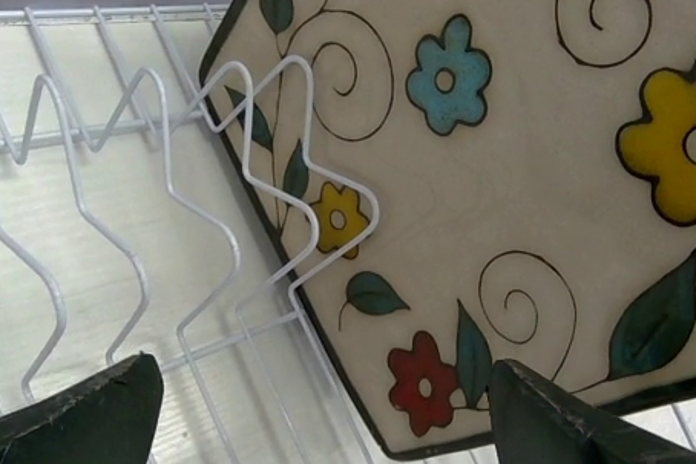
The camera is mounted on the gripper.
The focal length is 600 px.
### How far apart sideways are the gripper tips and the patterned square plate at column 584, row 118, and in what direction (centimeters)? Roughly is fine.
Estimate: 8 cm right.

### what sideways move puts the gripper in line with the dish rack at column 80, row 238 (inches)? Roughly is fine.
Should be 4 in left.

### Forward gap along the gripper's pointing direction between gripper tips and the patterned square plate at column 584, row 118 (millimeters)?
72 mm from the fingertips.

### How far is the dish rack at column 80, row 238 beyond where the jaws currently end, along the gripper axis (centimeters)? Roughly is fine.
Close to 10 cm.

